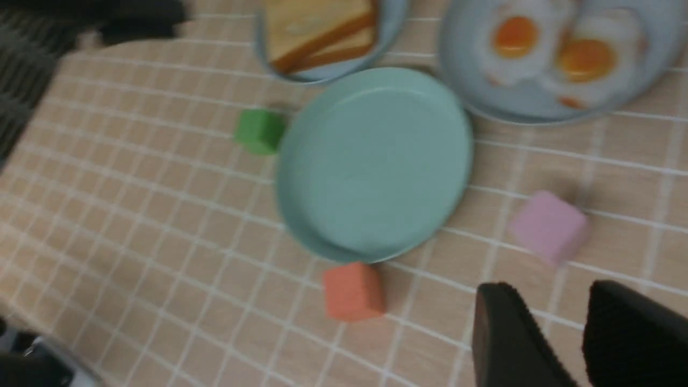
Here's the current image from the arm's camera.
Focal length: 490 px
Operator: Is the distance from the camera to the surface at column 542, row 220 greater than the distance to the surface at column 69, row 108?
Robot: No
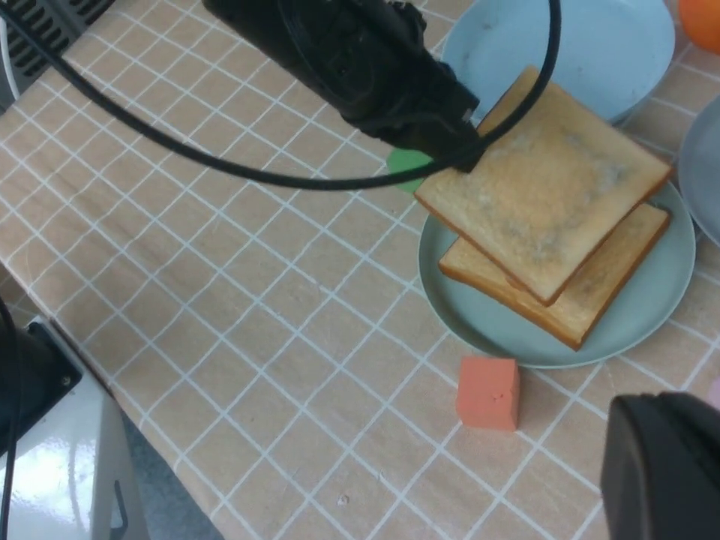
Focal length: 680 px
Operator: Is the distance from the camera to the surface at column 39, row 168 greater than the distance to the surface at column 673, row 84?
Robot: Yes
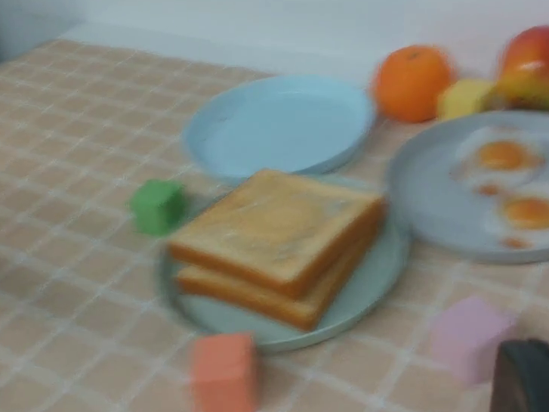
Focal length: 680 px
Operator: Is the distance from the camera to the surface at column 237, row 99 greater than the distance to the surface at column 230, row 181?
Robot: Yes
